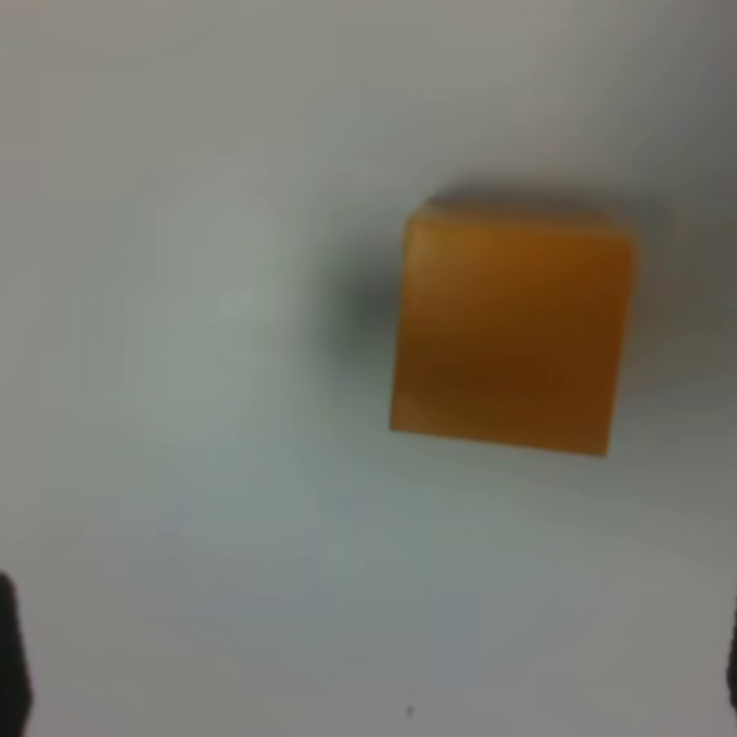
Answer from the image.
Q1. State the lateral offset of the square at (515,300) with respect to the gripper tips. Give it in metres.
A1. Right: 0.03 m.

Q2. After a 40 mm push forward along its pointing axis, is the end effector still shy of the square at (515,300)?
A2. Yes.

